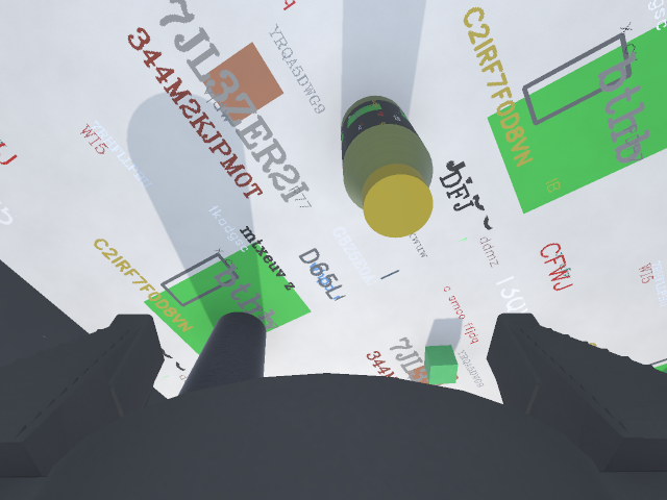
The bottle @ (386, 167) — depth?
17.6 cm.
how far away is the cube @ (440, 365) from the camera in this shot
36.7 cm.
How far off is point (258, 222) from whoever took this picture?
31.9 cm.
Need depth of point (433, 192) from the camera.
30.5 cm.
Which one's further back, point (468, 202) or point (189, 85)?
Point (468, 202).
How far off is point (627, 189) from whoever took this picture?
30.4 cm.
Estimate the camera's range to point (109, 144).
28.6 cm.
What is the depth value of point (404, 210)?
17.5 cm.
